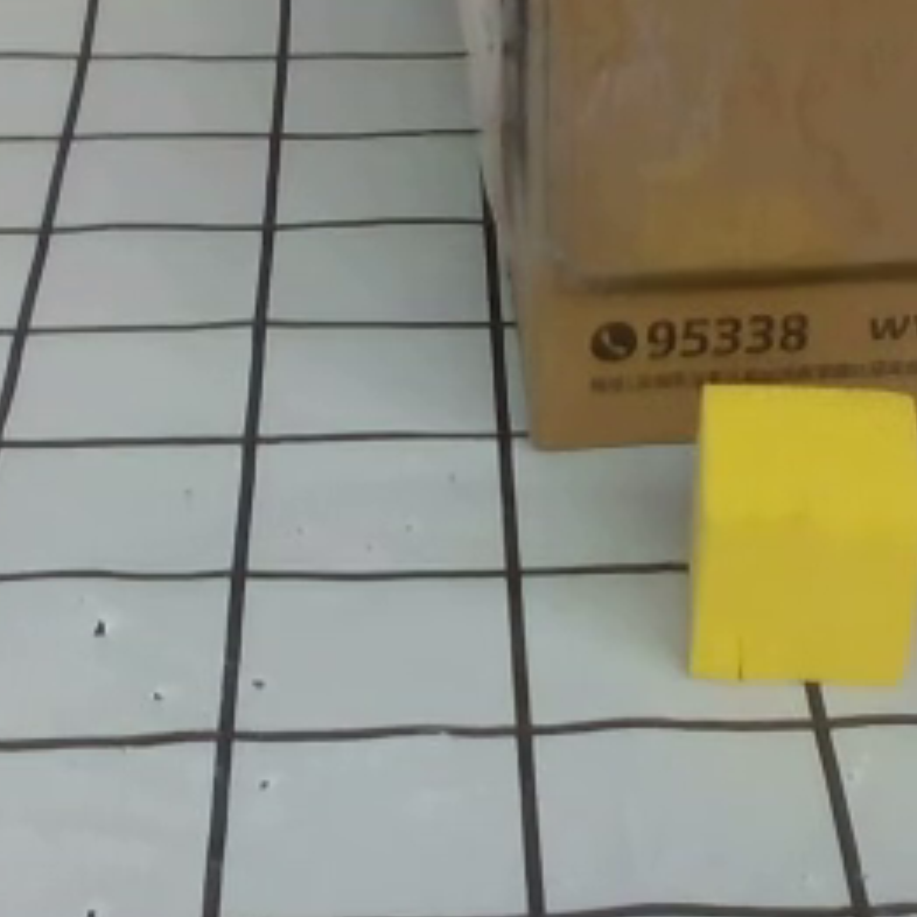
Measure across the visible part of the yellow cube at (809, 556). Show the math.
True span: about 4.9 cm
Edge pixels: (804, 681), (816, 391)
Span in pixels = sqrt((816 - 804)^2 + (681 - 391)^2) = 290 px
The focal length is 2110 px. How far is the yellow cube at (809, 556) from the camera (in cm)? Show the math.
Distance from the camera = focal length * true span / span in pixels = 2110 * 4.9 / 290 = 35.7 cm
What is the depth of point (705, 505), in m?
0.34
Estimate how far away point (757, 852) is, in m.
0.33
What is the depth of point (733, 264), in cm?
37.4
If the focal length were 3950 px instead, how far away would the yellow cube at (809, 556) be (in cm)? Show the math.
Distance from the camera = focal length * true span / span in pixels = 3950 * 4.9 / 290 = 66.7 cm
